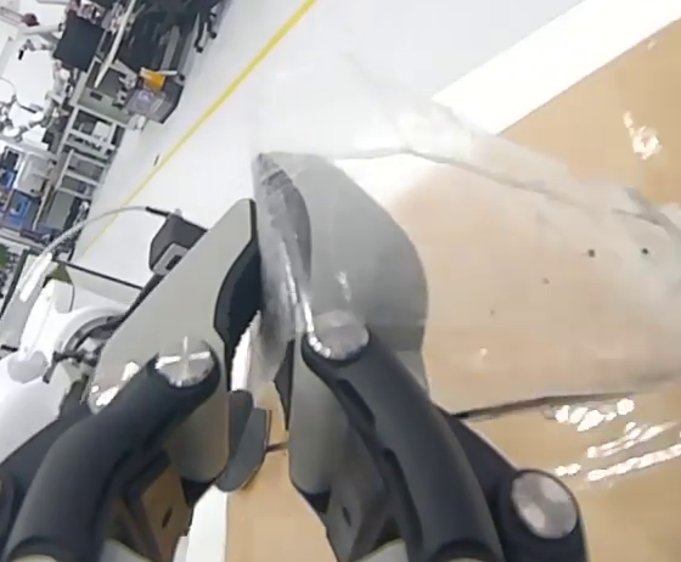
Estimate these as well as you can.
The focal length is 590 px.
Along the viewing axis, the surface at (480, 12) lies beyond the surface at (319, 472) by 1523 mm.
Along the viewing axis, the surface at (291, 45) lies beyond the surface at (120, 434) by 2697 mm.
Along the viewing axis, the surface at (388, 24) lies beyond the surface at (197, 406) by 1978 mm.
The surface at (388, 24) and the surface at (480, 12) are 524 mm apart.
